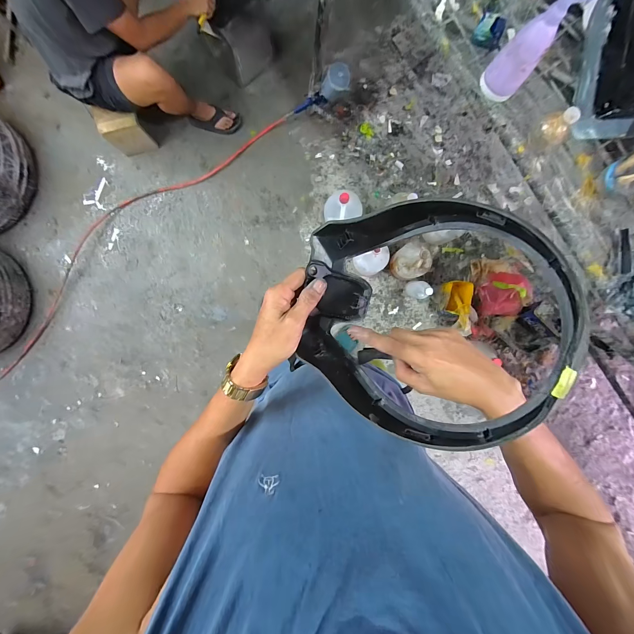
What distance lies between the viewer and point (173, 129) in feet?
4.36

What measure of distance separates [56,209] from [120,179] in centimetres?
38.2

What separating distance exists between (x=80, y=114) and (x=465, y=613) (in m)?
2.12

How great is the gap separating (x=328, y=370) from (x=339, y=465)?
0.10 metres

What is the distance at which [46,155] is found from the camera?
1329mm

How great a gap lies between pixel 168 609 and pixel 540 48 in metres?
0.96

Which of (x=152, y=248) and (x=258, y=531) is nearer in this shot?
(x=258, y=531)

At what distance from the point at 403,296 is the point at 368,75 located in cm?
109.6

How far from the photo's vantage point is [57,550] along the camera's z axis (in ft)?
4.87

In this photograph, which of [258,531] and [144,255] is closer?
[258,531]

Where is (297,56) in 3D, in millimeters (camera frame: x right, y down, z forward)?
(-96, -1286, 1338)

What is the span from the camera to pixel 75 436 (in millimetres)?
1382

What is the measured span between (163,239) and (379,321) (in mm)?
1173

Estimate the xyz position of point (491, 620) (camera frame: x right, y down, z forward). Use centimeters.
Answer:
(11.0, 19.2, 17.1)

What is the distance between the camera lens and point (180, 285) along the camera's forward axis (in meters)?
1.37

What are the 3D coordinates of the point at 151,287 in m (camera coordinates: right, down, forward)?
(-0.835, -0.151, 1.366)

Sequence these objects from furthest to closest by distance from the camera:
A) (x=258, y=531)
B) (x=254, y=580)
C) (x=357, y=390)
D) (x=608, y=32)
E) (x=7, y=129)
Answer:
1. (x=7, y=129)
2. (x=608, y=32)
3. (x=357, y=390)
4. (x=258, y=531)
5. (x=254, y=580)

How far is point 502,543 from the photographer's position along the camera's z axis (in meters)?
0.22

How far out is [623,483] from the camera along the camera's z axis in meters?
1.28

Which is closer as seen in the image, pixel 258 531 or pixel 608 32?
pixel 258 531

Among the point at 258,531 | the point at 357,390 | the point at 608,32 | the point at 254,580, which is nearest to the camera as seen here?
the point at 254,580

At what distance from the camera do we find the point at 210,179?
4.569ft

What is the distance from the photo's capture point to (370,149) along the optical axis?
1340 millimetres
